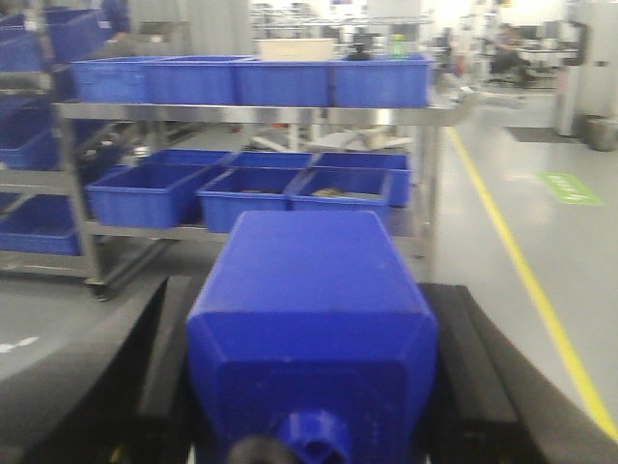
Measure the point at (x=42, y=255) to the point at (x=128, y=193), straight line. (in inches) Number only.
23.4
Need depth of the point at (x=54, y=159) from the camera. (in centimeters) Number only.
207.2
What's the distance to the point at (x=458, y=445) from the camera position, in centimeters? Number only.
7.5
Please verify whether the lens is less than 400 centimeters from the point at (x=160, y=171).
Yes
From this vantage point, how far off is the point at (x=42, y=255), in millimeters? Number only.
2226
